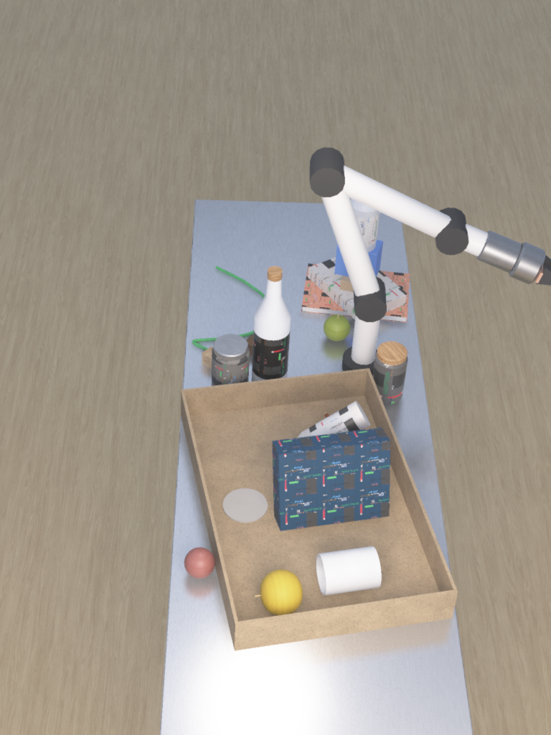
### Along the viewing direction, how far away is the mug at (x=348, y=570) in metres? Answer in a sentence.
From the lens, the mug at (x=348, y=570) is about 2.31 m away.

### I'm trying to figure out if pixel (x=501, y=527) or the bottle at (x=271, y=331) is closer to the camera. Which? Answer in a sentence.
Between pixel (x=501, y=527) and the bottle at (x=271, y=331), the one that comes first in depth is the bottle at (x=271, y=331).

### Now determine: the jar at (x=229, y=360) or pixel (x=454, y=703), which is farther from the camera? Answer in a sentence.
Between the jar at (x=229, y=360) and pixel (x=454, y=703), the more distant from the lens is the jar at (x=229, y=360).

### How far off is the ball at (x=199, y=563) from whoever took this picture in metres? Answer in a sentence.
From the viewpoint of this photo, the ball at (x=199, y=563) is 2.35 m away.

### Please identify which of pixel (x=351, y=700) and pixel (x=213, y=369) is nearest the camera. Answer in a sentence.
Weighing pixel (x=351, y=700) against pixel (x=213, y=369) for camera distance, the nearer is pixel (x=351, y=700).

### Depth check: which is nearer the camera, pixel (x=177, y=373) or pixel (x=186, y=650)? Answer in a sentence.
Between pixel (x=177, y=373) and pixel (x=186, y=650), the one more in the foreground is pixel (x=186, y=650).

